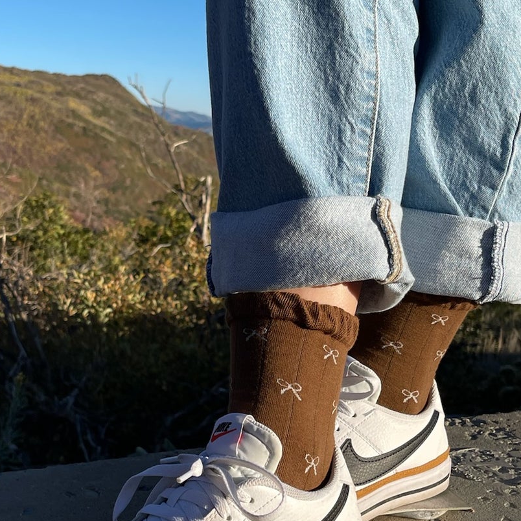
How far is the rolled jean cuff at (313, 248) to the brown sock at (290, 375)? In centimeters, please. 8.8
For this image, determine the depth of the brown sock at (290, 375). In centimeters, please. 61.2
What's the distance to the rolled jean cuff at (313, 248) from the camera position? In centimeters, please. 57.2
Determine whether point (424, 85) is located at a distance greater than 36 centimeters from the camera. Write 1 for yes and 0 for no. 1
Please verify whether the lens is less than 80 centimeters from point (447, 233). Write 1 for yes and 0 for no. 1
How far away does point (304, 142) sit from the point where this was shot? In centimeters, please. 58.0
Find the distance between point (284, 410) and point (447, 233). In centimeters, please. 15.9
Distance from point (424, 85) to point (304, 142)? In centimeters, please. 10.9
